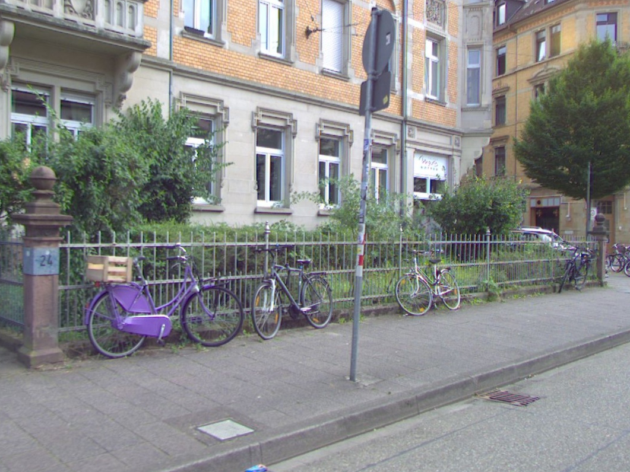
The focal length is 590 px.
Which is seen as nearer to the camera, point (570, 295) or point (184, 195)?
point (184, 195)

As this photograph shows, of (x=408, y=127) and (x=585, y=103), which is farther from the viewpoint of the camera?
(x=585, y=103)

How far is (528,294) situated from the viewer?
1298 cm

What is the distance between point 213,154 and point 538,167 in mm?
15584

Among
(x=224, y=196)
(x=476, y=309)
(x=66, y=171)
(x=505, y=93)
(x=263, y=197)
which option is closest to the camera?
(x=66, y=171)

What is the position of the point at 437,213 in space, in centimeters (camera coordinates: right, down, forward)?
(353, -65, 1790)

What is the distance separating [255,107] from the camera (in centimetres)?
1541

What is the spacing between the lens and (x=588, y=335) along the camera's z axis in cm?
877

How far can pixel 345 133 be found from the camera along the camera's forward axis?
1831 centimetres

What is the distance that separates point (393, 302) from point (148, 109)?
6.89m

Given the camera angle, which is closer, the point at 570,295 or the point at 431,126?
the point at 570,295

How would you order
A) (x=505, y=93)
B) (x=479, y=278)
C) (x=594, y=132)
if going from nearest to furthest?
(x=479, y=278)
(x=594, y=132)
(x=505, y=93)

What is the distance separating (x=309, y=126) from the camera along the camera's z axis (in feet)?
55.4

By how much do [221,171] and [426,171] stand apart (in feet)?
30.4

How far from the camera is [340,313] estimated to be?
8.72m

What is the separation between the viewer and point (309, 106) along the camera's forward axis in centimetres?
1689

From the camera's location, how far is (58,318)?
5508 mm

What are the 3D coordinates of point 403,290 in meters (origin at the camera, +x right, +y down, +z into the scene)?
(1.44, 0.88, 10.06)

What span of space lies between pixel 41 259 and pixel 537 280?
1149cm

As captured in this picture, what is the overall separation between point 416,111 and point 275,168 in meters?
5.95

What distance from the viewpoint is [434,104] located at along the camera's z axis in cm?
2144

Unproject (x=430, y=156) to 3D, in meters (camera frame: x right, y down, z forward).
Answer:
(4.03, -2.75, 21.68)

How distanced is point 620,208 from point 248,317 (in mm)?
36185
